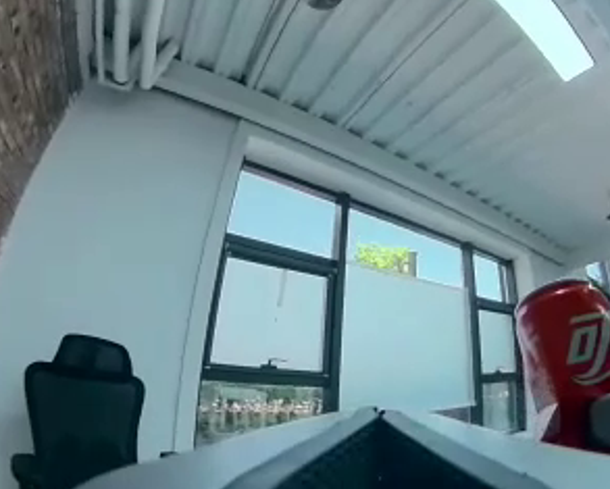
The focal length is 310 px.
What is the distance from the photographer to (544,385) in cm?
12.6

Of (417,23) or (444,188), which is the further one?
(444,188)

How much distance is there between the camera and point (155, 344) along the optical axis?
5.039 ft

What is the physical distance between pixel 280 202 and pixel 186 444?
1731 mm

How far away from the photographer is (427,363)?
2567 mm

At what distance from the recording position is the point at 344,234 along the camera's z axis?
8.326 feet

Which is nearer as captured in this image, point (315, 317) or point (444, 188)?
point (315, 317)

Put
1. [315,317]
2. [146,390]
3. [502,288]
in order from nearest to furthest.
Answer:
[146,390] → [315,317] → [502,288]

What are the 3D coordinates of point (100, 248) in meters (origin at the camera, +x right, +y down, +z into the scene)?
(-1.070, 0.015, 1.567)

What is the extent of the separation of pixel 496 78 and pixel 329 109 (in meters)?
1.189

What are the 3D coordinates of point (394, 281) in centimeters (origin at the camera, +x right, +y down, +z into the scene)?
(79.0, 33.6, 270.0)

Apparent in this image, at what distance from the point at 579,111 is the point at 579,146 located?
0.448m

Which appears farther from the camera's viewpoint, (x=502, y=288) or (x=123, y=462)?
(x=502, y=288)

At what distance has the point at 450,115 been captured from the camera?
80.69 inches

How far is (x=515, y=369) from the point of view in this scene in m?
3.025

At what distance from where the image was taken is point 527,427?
270.2cm

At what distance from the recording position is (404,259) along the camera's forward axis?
2.857 metres

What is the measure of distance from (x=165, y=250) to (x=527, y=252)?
12.972 feet

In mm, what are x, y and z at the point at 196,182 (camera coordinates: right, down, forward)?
(-659, -376, 1903)

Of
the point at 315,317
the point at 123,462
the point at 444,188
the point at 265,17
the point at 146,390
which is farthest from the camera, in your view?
the point at 444,188

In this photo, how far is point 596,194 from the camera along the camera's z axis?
2433 millimetres

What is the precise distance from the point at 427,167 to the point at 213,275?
2.044 m

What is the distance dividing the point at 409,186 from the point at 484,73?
1144mm
